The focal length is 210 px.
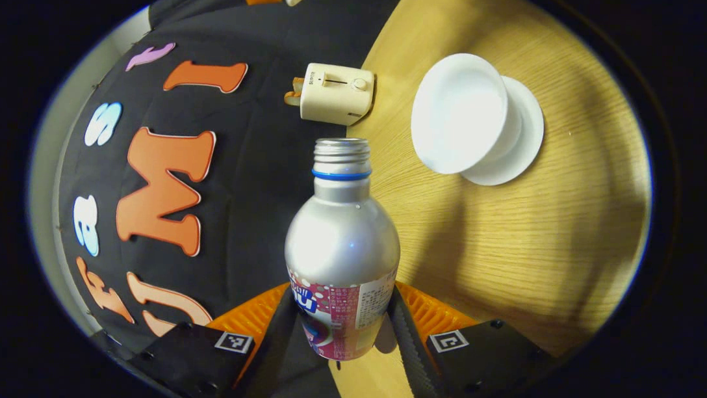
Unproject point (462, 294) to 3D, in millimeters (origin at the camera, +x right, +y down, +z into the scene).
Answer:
(78, 75, 116)

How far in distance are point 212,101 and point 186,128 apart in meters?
0.108

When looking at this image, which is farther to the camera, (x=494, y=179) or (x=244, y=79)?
(x=244, y=79)

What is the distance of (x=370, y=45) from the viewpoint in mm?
447

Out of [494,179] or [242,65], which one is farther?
[242,65]

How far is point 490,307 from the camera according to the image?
0.091 metres

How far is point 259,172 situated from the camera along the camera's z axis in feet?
1.470

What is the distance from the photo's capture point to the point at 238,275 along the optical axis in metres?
0.400

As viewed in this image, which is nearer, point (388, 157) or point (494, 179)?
point (494, 179)

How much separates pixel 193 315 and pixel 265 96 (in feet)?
2.236

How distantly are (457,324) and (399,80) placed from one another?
0.341 m

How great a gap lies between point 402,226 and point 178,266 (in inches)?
20.01

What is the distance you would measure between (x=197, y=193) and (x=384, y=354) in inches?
19.86

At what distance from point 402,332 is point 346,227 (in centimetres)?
7.3

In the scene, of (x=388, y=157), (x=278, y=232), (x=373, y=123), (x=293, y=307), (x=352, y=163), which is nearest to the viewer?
(x=352, y=163)

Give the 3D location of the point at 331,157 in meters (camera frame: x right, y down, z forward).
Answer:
(-0.009, -0.020, 0.086)

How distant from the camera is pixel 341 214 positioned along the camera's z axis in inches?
3.57

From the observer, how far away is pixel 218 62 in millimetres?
372

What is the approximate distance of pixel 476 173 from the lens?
104 mm

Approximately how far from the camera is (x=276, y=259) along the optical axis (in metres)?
0.442

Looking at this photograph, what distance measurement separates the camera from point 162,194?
33.8 centimetres

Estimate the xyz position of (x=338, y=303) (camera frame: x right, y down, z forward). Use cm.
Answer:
(-0.6, 5.8, 9.0)

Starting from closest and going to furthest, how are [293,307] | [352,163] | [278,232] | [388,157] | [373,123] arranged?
[352,163] < [293,307] < [388,157] < [373,123] < [278,232]
